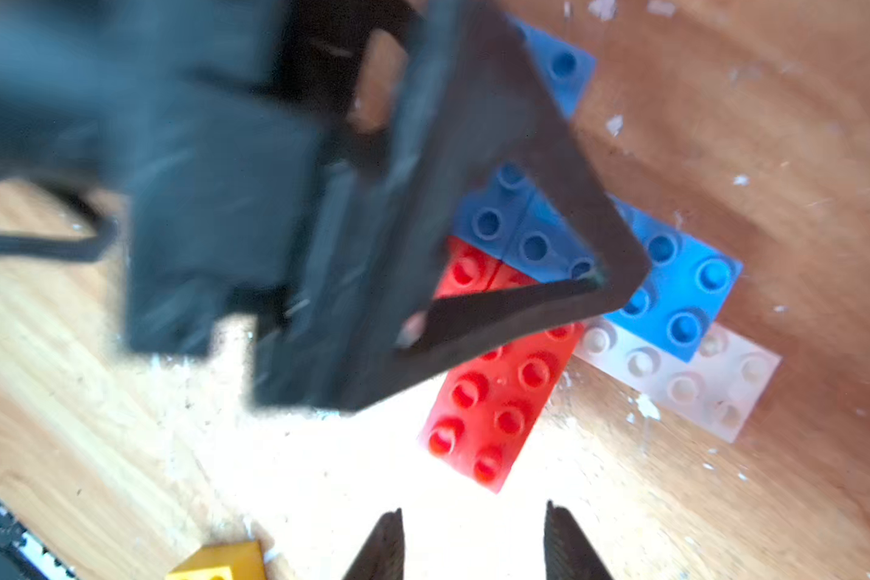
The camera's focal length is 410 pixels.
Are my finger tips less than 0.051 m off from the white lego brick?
no
